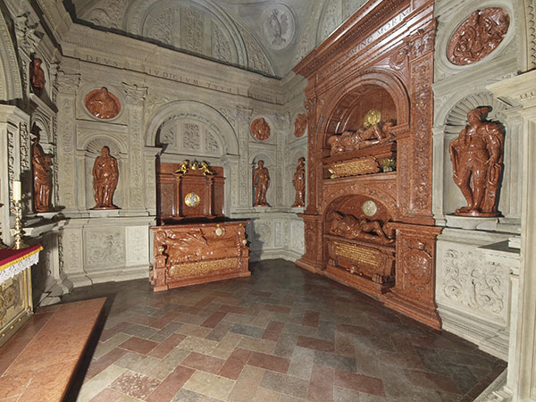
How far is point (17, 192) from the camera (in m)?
2.76
